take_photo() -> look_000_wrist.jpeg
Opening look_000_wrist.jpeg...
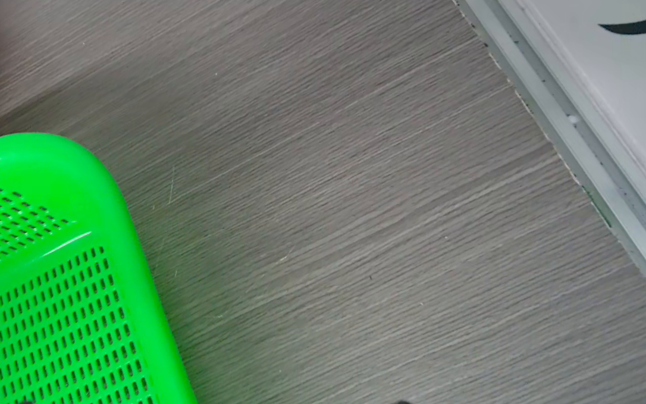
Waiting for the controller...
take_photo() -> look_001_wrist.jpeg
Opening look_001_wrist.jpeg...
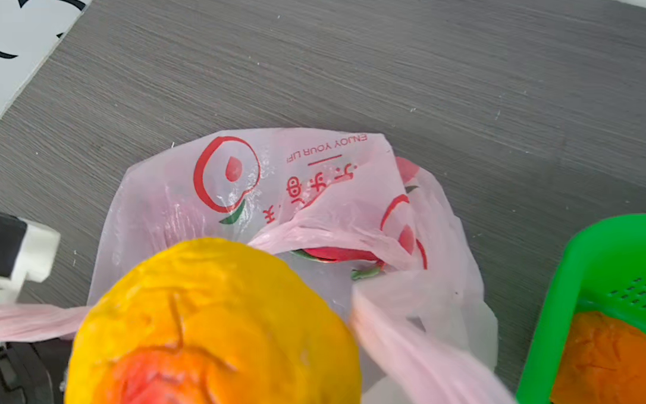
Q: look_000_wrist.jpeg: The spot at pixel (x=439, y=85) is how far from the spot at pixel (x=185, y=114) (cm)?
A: 18.6 centimeters
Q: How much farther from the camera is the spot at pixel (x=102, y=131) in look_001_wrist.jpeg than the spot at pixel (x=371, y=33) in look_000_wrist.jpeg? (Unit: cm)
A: 14.0 centimeters
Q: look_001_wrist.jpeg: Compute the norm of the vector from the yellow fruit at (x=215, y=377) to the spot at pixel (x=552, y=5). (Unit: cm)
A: 58.5 centimeters
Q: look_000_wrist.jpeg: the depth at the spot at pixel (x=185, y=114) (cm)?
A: 29.9 centimeters
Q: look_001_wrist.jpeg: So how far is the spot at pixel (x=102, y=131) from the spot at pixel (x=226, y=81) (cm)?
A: 16.9 centimeters
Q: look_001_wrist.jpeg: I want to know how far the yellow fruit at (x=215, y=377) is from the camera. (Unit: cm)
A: 6.9 centimeters
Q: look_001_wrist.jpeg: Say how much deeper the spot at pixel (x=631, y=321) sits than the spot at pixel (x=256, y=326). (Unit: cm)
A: 33.0 centimeters
